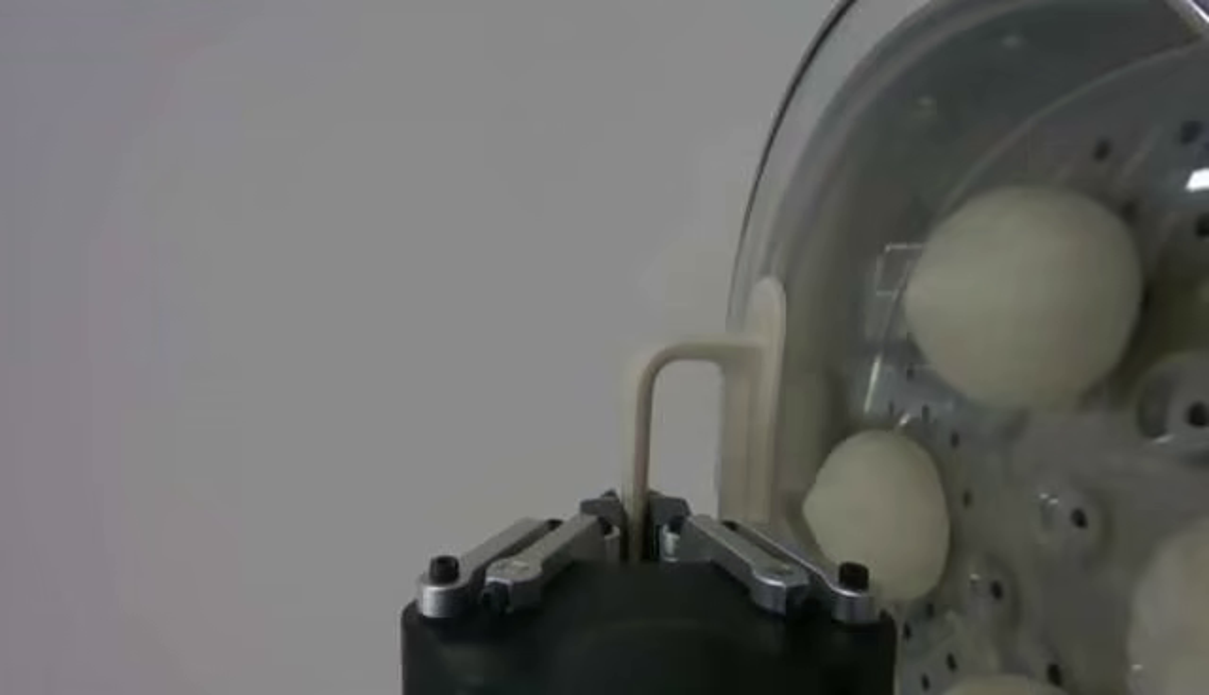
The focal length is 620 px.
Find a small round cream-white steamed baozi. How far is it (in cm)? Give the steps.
Pixel: (1022, 301)
Endpoints: (976, 398), (1073, 193)
Span in the image = sqrt((1073 - 976)^2 + (398 - 193)^2) = 227 px
Actual span: about 6.8 cm
Distance = focal length * actual span / span in the image = 620 * 6.8 / 227 = 18.6 cm
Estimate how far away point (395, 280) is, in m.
0.47
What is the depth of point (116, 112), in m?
0.45
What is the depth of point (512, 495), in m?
0.50
